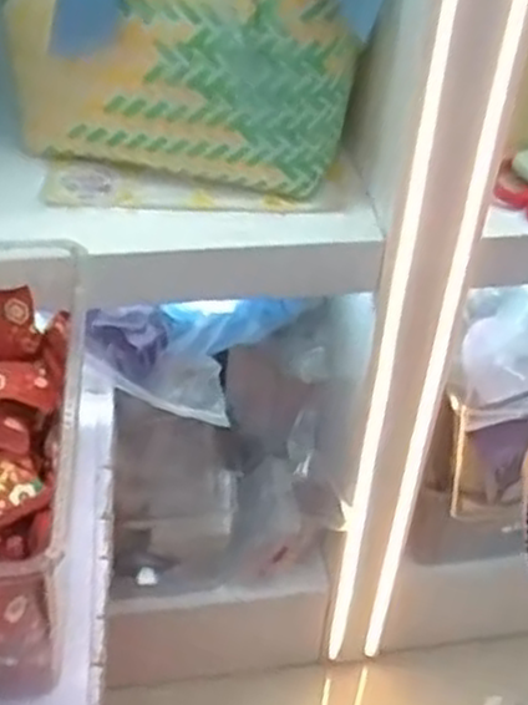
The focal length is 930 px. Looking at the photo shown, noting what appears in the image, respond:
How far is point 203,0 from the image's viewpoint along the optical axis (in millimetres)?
621

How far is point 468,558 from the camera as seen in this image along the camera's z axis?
100.7cm

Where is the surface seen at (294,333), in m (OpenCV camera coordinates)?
(0.030, -0.018, 0.915)

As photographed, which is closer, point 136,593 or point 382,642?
point 136,593

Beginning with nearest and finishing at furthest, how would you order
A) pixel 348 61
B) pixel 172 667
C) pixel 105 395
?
pixel 348 61 < pixel 105 395 < pixel 172 667

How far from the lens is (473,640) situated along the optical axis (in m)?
1.08

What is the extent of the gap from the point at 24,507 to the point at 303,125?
0.32 metres

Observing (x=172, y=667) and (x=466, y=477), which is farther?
(x=172, y=667)

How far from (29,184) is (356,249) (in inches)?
9.89

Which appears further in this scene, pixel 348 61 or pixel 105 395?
pixel 105 395

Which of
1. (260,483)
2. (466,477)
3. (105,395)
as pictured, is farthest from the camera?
(260,483)

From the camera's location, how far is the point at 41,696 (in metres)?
0.53

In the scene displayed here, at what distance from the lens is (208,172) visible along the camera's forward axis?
0.70m

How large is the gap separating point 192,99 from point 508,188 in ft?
0.81

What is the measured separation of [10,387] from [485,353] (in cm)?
41.2

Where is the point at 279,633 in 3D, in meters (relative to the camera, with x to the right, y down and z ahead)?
(0.018, 0.318, 1.046)

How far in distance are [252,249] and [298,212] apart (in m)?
0.05

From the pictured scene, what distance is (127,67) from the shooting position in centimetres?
65.4

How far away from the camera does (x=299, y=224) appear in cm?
68.2

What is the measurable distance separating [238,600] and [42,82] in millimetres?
562

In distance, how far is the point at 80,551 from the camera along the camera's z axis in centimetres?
61.8

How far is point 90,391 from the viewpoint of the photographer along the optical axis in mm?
722

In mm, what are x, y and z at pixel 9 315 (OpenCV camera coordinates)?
(-160, -22, 601)
